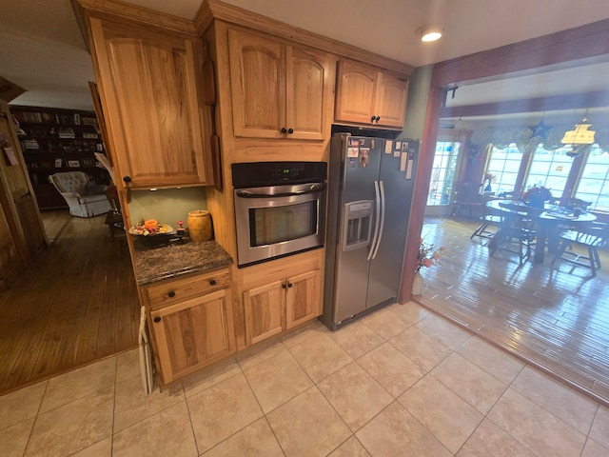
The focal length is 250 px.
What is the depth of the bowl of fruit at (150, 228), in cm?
184.0
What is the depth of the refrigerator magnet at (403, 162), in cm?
218.6
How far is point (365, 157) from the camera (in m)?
1.928
